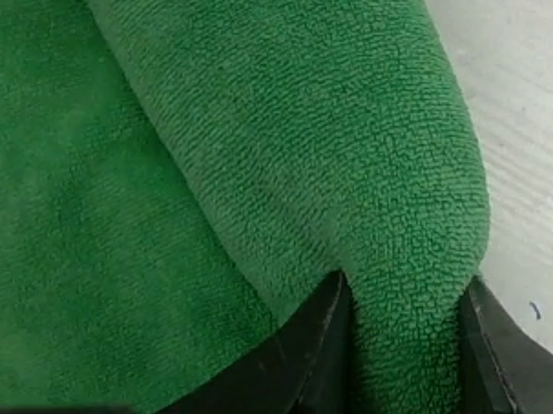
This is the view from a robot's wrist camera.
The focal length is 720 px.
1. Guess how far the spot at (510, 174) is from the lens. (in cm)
19
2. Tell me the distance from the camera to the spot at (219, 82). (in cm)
15
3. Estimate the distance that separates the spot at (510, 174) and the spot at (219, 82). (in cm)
8
